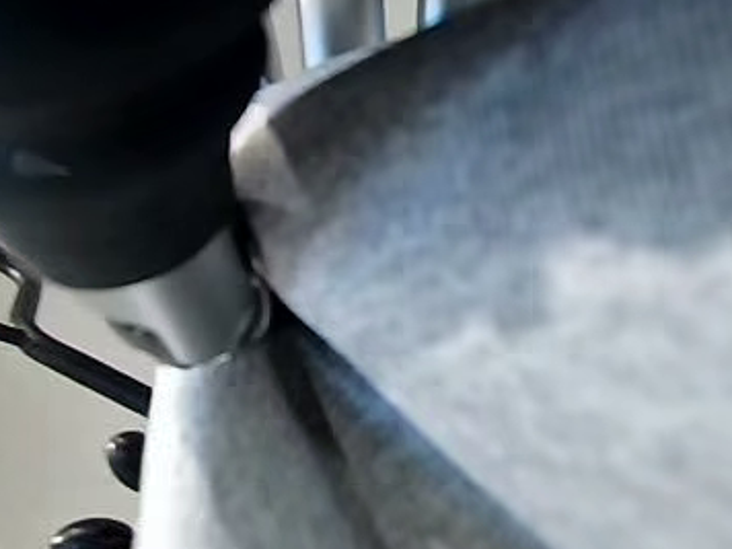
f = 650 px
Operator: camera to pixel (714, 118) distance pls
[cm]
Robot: 6.0
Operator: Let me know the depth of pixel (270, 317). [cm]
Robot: 10.0
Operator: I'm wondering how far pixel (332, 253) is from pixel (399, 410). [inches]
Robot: 0.9
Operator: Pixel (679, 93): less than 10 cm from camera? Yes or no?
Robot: yes
